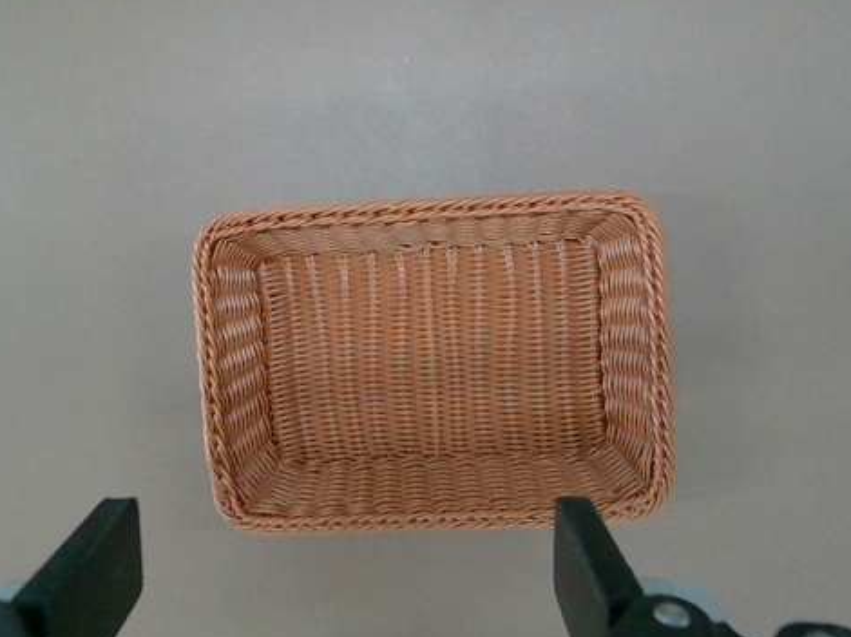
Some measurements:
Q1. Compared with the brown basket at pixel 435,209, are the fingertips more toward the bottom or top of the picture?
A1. bottom

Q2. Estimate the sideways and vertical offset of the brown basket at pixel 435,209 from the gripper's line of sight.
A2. 0.041 m right / 0.060 m up

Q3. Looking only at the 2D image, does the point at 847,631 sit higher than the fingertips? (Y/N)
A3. N

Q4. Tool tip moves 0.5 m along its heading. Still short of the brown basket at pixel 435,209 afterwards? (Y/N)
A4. N

